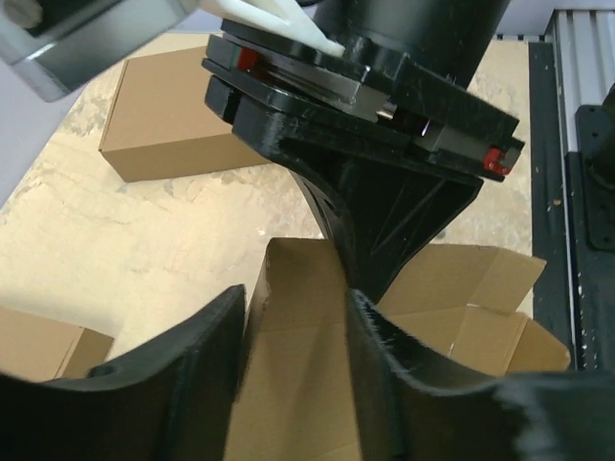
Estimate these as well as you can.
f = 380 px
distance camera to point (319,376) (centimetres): 18.5
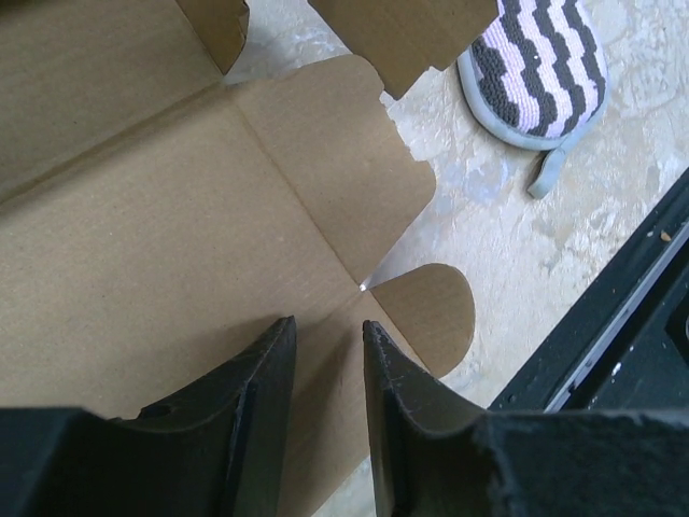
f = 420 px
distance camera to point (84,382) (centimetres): 12.5
